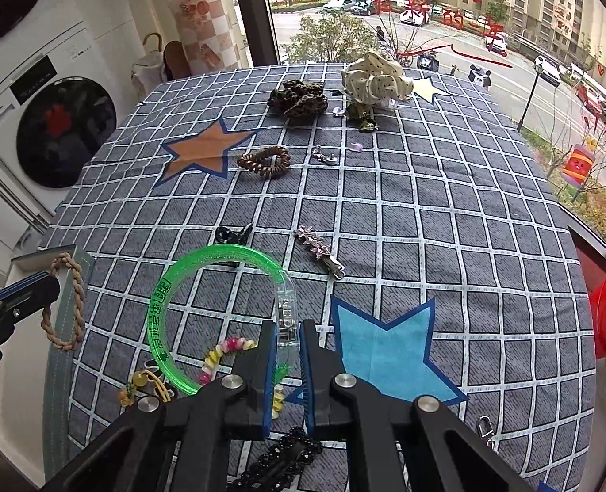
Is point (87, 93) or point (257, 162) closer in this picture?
point (257, 162)

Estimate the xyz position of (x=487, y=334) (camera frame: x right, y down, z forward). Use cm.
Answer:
(15.5, 7.1, 18.0)

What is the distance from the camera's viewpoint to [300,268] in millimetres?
229

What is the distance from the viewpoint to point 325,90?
1.324 feet

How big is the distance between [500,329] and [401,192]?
0.167 metres

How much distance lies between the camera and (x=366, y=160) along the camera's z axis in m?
0.292

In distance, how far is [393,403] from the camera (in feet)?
0.210

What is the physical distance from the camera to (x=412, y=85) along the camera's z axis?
11.48 inches

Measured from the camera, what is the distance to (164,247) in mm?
255

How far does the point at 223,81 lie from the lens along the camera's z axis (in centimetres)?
48.3

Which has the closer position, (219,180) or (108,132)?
(219,180)

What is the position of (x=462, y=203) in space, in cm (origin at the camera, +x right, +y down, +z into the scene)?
(17.0, -4.7, 25.1)

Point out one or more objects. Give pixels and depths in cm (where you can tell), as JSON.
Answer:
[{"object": "black beaded clip", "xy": [274, 463], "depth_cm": 14.1}, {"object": "sparkly star barrette", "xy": [320, 251], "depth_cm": 22.7}, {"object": "green bangle", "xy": [168, 313]}, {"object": "checked tablecloth", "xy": [426, 207], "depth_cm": 25.5}]

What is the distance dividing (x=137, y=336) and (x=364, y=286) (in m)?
0.206

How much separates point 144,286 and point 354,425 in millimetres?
245

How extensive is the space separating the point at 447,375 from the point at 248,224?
0.220 metres

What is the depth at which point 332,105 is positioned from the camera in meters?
0.370

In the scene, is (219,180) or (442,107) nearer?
(219,180)
